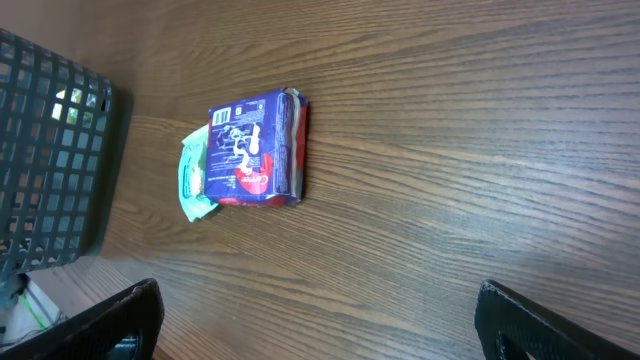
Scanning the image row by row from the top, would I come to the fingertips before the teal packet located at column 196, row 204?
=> no
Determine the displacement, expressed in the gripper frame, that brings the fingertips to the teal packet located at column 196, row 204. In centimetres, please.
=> 16.9 centimetres left / 14.8 centimetres down / 32.0 centimetres forward
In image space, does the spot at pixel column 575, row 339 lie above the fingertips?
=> no
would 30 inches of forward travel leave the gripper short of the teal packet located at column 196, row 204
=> no
